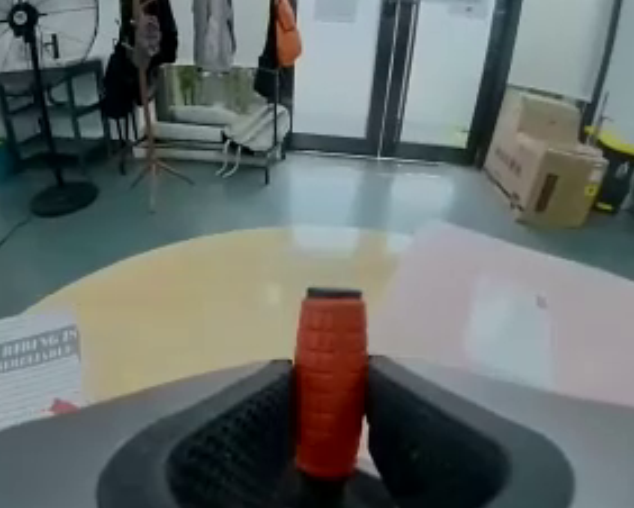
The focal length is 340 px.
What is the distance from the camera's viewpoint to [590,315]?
0.712 feet

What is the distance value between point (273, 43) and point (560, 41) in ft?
7.065

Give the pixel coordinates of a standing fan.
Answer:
(19,16)

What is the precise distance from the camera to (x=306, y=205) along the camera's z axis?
6.167 feet

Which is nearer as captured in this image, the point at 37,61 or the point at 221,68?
the point at 37,61

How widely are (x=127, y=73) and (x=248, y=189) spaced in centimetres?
108.5

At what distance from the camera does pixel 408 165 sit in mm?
2408

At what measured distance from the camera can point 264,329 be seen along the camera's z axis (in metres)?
0.274

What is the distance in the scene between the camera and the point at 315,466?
0.091m

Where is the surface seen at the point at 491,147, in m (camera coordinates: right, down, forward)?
(1.298, -0.767, 2.248)

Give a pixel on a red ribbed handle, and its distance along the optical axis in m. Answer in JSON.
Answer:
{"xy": [329, 392], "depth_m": 0.086}

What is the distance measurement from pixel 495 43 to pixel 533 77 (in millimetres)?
431

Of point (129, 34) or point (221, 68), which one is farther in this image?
point (221, 68)

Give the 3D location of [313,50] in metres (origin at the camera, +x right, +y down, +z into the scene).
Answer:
(-0.031, -1.391, 2.060)

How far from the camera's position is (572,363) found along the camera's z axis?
187mm

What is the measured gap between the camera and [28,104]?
1.842m

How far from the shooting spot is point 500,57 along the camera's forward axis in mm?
1979

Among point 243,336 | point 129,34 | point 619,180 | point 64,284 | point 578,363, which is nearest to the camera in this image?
point 578,363

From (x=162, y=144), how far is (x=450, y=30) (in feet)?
7.272
